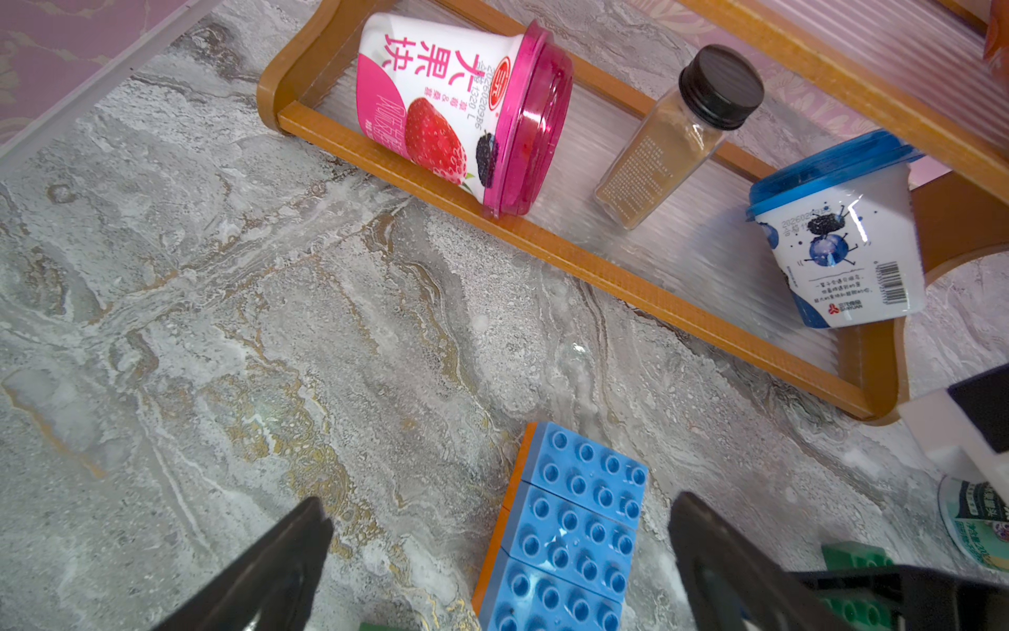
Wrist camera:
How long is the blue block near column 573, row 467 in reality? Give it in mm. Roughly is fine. around 67 millimeters
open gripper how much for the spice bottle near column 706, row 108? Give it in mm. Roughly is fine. around 41 millimeters
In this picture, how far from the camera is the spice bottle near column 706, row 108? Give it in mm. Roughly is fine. around 186 millimeters
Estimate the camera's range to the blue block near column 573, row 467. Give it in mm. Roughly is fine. around 189 millimeters
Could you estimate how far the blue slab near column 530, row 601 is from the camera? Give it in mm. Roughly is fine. around 166 millimeters
